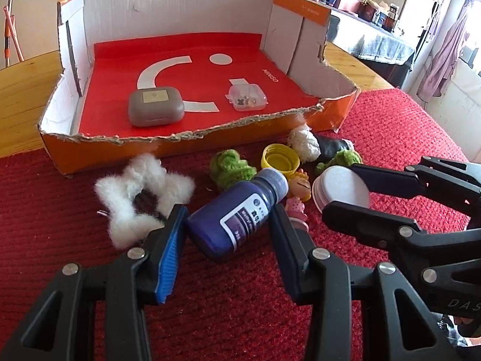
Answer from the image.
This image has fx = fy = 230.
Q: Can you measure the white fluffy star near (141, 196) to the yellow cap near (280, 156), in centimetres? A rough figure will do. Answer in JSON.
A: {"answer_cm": 11}
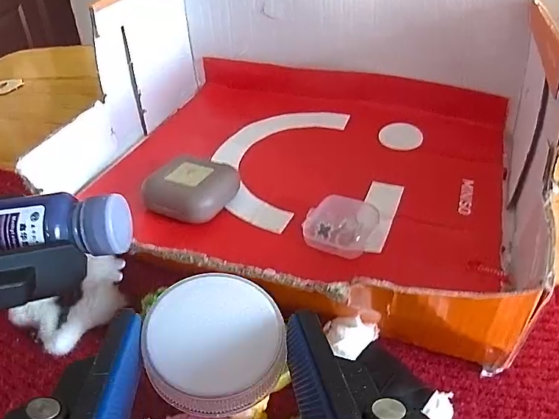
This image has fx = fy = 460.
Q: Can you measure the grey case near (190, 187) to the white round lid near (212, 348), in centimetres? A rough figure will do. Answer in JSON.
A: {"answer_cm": 15}
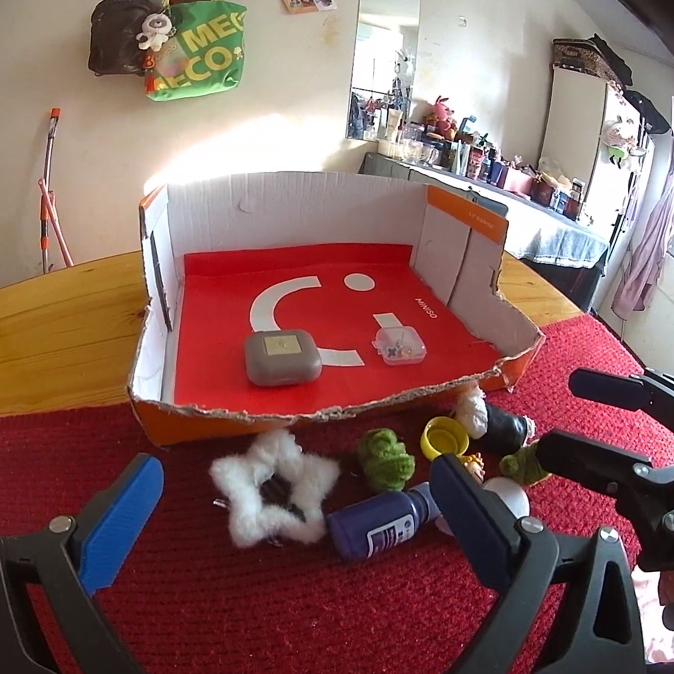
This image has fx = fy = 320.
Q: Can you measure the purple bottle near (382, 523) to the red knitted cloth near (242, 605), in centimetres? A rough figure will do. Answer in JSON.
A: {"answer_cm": 8}
